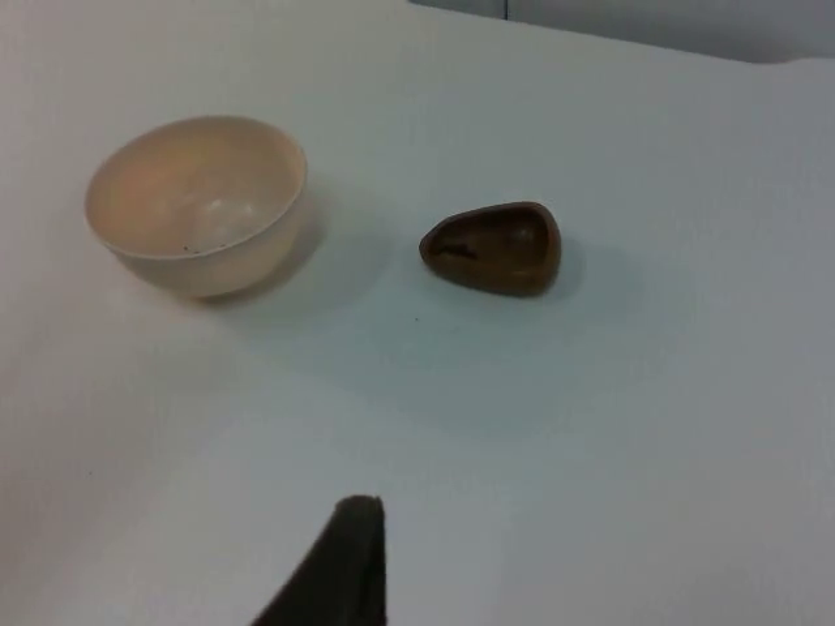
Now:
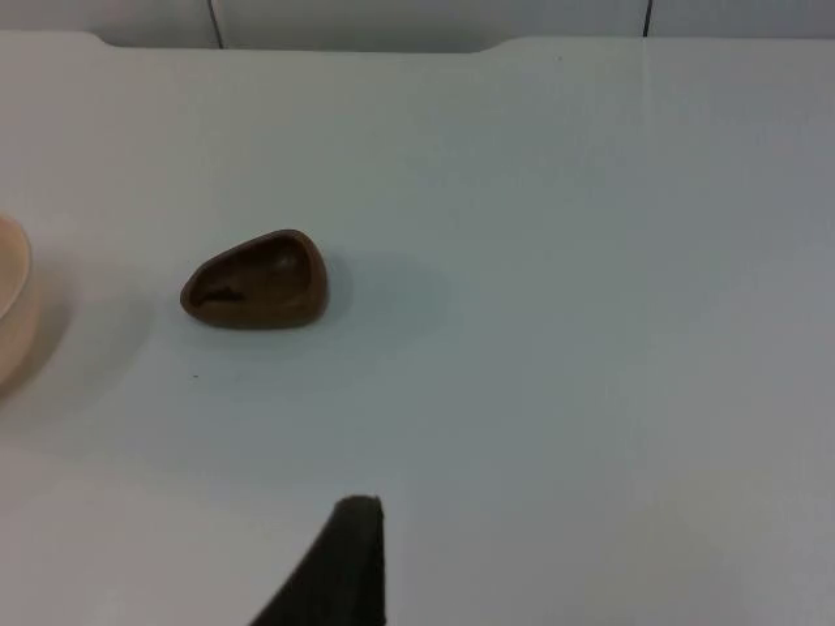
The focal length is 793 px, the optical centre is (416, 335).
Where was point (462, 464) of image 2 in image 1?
[654, 469]
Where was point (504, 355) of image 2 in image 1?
[724, 374]
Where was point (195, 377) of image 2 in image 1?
[416, 319]
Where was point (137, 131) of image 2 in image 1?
[414, 85]
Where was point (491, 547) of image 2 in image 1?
[666, 556]
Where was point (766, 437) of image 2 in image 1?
out of view
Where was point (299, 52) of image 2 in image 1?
[582, 35]
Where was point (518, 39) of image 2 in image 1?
[816, 59]
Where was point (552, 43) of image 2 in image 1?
out of view
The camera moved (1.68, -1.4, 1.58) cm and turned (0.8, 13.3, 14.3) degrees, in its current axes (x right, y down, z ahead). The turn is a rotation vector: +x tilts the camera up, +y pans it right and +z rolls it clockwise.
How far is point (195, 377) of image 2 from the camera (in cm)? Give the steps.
In image 1: (416, 319)
Lens distortion: small
Corrected for the turn = (416, 319) rotated by (-0.8, -13.3, -14.3) degrees = (228, 354)
Shift in x = 228 - 195 = 33 px
Pixels from centre = 228 - 416 = -188 px
Depth = (focal length · move right - pixels from centre · move ahead) / shift = (793 · 1.68 - (-188) · 1.58) / 33 = (1332.24 - (-297.04)) / 33 = 1629.28 / 33 = 49.4 cm
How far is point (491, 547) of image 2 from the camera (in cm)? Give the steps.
In image 1: (666, 556)
Lens distortion: small
Corrected for the turn = (666, 556) rotated by (-0.8, -13.3, -14.3) degrees = (522, 513)
Shift in y = 513 - 547 = -34 px
Pixels from centre = 513 - 335 = 178 px
Depth = (focal length · move down - pixels from centre · move ahead) / shift = (793 · (-1.4) - 178 · 1.58) / (-34) = (-1110.2 - 281.24) / (-34) = -1391.44 / (-34) = 40.9 cm
